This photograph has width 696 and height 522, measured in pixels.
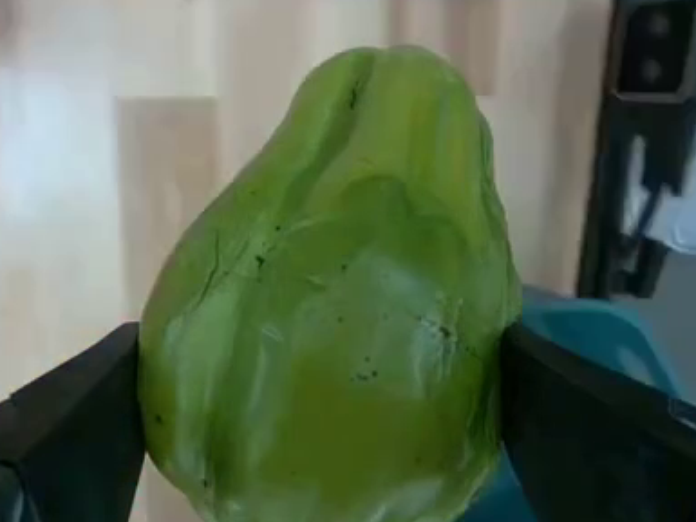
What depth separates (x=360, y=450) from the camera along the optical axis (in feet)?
0.298

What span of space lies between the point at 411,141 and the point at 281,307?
39 mm

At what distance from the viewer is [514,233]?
1.027 ft

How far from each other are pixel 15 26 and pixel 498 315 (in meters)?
0.239

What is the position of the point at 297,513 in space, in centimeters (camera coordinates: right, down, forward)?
(-0.8, 3.9, 9.0)

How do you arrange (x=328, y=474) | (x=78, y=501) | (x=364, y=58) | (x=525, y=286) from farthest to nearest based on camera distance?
1. (x=525, y=286)
2. (x=364, y=58)
3. (x=328, y=474)
4. (x=78, y=501)

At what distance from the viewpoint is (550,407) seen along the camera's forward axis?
90 millimetres

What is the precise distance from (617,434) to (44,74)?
0.256 meters

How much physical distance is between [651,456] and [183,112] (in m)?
0.236

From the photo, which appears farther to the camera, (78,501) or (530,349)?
(530,349)

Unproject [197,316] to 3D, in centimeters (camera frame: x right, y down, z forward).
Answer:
(-2.4, 0.9, 9.0)

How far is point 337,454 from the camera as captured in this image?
9.0 centimetres

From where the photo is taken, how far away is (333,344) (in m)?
0.090

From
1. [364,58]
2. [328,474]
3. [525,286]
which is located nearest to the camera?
[328,474]

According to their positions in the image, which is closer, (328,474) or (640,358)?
(328,474)

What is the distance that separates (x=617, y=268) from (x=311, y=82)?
0.866 feet

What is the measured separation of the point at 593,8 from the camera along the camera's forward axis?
289 mm

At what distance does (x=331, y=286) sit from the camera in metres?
0.092

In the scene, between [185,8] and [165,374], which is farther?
[185,8]

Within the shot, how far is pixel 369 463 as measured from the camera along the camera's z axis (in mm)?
91

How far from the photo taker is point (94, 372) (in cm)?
8.0

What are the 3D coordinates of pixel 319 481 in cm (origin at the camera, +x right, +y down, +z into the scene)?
(-0.5, 3.4, 9.0)

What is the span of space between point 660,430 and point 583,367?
0.020 m
